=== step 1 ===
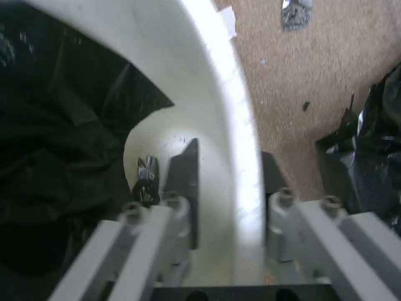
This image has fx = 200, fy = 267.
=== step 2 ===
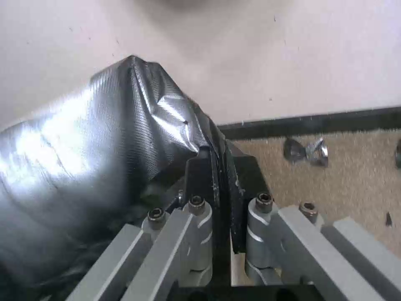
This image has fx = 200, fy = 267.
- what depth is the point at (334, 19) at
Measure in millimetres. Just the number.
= 326
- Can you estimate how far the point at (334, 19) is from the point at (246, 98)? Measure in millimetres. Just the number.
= 201
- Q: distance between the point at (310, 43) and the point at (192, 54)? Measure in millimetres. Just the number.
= 219
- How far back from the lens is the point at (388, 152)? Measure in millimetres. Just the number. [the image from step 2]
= 449
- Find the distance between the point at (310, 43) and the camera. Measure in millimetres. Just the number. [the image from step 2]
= 361
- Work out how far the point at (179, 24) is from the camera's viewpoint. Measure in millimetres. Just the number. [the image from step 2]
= 363
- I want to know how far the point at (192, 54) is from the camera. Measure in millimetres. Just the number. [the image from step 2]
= 406
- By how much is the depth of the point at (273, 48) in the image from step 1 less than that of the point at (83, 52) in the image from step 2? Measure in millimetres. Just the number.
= 65
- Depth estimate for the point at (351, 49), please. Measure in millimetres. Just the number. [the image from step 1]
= 327
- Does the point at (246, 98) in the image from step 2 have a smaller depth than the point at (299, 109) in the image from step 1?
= no
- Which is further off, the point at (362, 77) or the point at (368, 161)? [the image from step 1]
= point at (362, 77)
